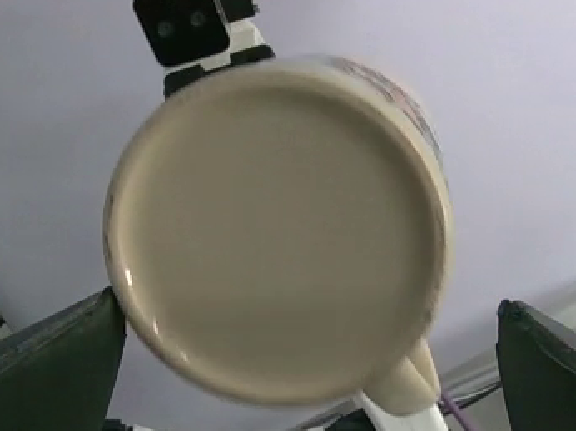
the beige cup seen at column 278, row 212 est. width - 7.3 cm.
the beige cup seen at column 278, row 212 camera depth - 13.7 cm.
